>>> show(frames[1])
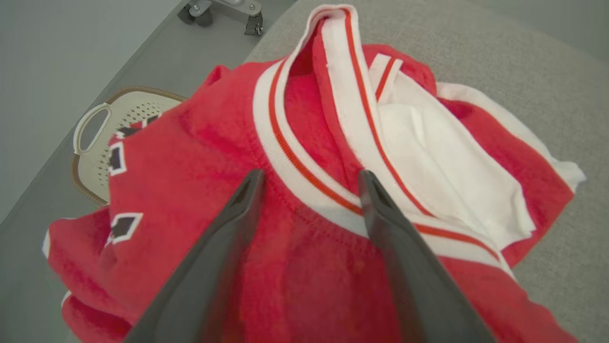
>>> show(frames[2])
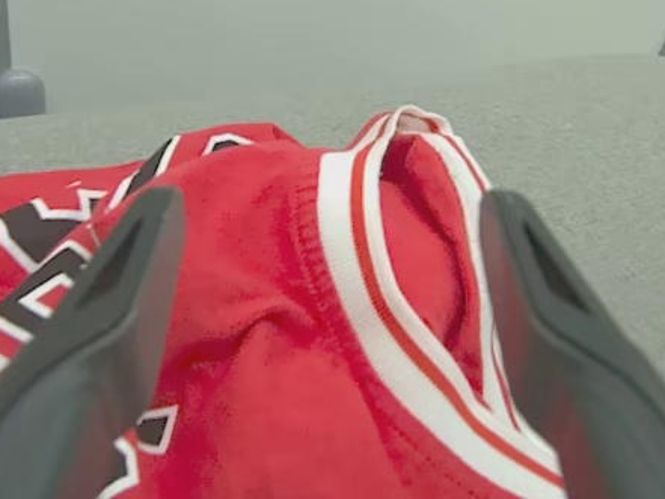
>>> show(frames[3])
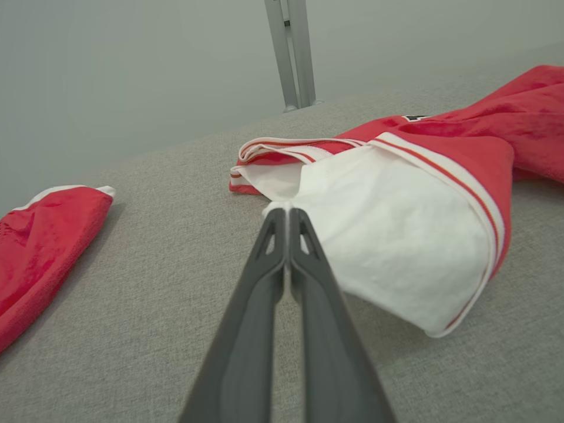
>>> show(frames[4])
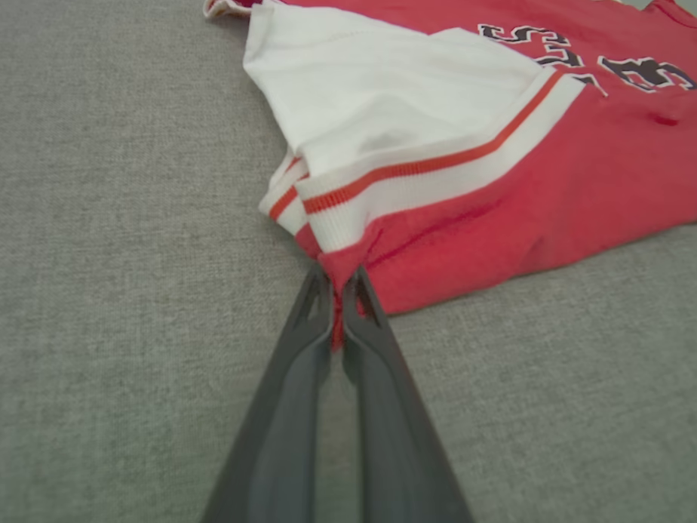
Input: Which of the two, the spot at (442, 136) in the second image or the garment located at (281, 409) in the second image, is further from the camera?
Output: The spot at (442, 136) in the second image.
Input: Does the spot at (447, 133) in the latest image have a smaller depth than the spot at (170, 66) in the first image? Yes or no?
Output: Yes.
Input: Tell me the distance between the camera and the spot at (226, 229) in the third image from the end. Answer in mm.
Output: 183 millimetres.
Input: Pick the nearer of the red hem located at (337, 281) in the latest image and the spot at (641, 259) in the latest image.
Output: The red hem located at (337, 281) in the latest image.
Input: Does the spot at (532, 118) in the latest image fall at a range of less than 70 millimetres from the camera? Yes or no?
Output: No.
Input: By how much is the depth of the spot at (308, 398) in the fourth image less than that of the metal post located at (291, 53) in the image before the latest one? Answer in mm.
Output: 571 millimetres.
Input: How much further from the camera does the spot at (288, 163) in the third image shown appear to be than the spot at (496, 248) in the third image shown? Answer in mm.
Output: 115 millimetres.
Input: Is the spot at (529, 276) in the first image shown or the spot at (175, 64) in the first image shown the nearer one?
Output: The spot at (529, 276) in the first image shown.
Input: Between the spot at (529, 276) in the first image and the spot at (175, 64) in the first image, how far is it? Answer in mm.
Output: 817 millimetres.
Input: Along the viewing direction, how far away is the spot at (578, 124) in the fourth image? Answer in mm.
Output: 171 millimetres.
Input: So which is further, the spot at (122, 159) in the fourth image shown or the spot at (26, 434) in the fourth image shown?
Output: The spot at (122, 159) in the fourth image shown.
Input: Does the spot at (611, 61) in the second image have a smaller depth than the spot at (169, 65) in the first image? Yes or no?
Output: Yes.
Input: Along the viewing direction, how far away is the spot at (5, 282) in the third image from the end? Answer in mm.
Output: 181 millimetres.
